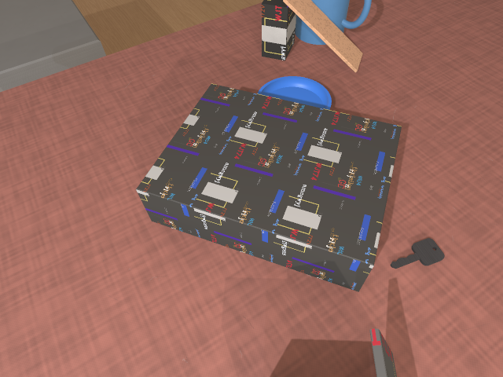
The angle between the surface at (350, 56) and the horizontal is 38 degrees.
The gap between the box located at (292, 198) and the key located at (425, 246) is 0.9 inches.
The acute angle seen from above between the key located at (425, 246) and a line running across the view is 20 degrees.
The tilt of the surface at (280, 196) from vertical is 90 degrees.
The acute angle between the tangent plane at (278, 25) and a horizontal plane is 90 degrees.
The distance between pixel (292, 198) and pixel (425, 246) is 5.6 inches.
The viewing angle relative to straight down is 37 degrees.
